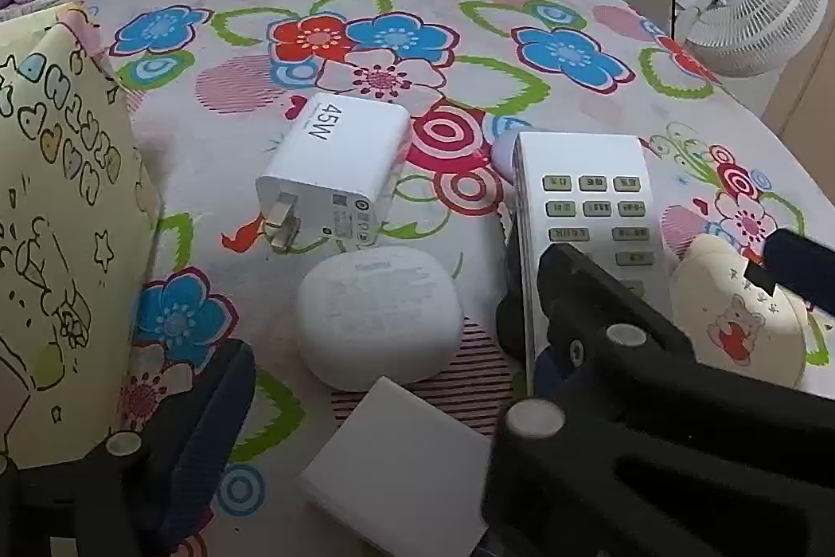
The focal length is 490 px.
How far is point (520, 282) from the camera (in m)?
0.17
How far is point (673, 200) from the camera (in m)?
0.21
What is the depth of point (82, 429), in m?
0.10
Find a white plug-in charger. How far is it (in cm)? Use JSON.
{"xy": [329, 182], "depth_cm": 17.0}
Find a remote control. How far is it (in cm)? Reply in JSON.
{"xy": [581, 189], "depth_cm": 14.2}
